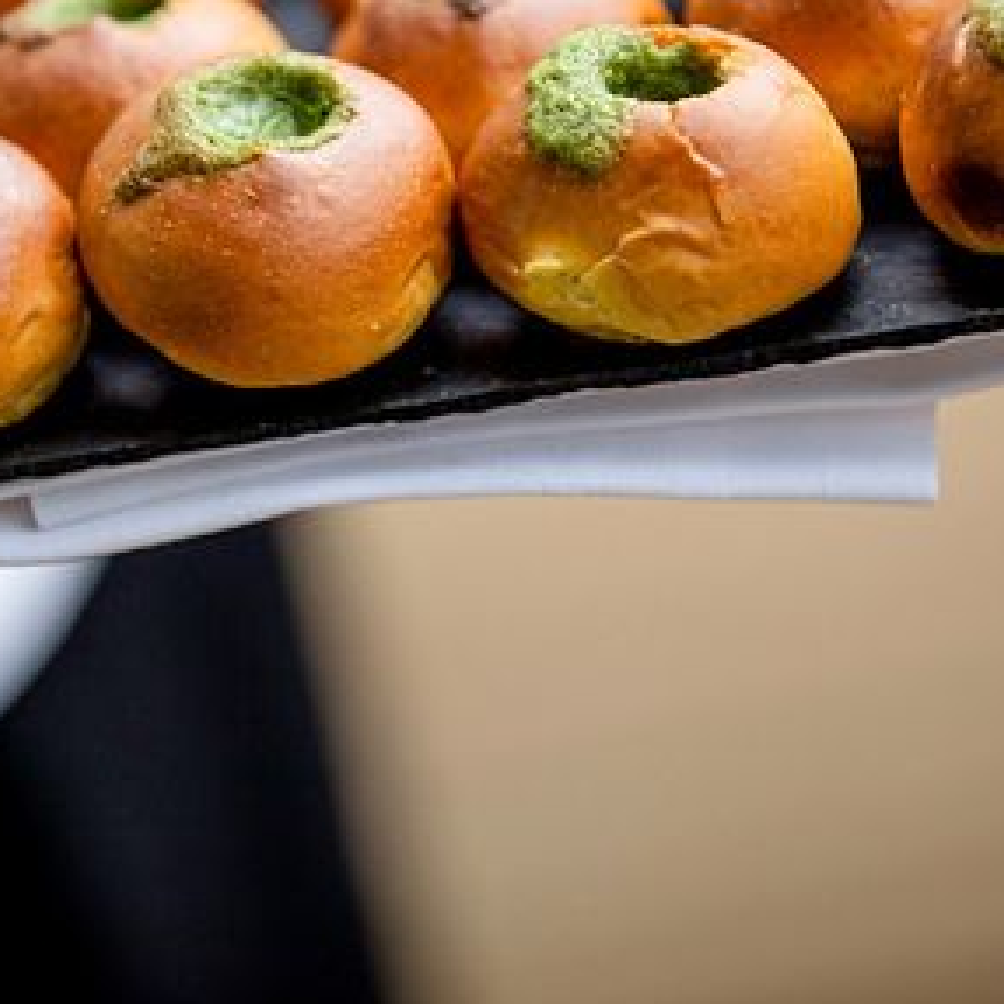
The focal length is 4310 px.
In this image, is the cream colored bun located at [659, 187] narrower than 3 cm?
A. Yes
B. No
B. No
